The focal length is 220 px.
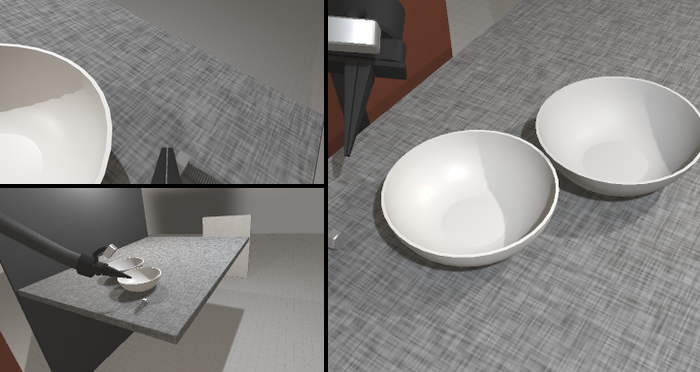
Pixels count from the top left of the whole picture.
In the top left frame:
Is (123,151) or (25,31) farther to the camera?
(25,31)

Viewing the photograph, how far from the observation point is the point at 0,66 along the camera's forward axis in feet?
0.587

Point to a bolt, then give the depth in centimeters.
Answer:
[193,171], 17.0 centimeters

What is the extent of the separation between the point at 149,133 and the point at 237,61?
153.6 cm

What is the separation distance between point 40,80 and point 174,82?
137mm

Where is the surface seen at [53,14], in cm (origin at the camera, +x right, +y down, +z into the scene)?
(-15.4, -11.0, 30.8)

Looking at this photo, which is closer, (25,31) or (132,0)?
(25,31)

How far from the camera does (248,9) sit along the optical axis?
226.9cm

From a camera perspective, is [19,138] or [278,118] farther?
[278,118]

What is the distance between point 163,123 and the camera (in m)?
0.213

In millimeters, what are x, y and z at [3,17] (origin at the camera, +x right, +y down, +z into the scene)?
(-209, -98, 285)

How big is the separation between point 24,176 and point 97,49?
0.163 metres

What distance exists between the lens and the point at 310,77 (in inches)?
63.48

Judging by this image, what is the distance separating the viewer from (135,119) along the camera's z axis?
210mm

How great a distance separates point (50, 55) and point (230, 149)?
0.584 feet

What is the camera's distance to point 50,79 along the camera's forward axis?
0.184m

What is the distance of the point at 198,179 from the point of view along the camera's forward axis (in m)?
0.168

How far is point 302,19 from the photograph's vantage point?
2.312 metres
